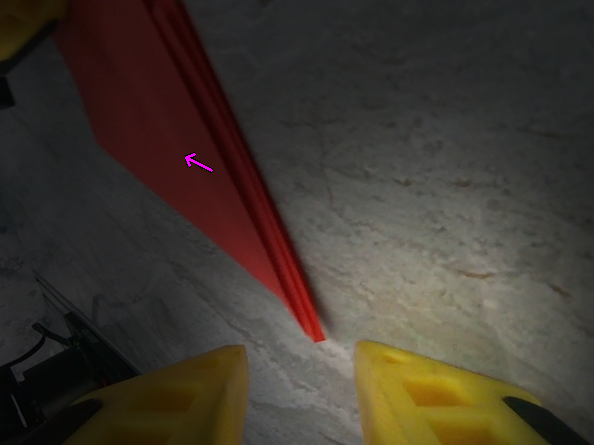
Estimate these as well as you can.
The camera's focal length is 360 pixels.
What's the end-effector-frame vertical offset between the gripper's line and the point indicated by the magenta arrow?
1.6 inches up
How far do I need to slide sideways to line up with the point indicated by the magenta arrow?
1.5 inches left
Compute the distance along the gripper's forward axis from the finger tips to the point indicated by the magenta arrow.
1.8 inches
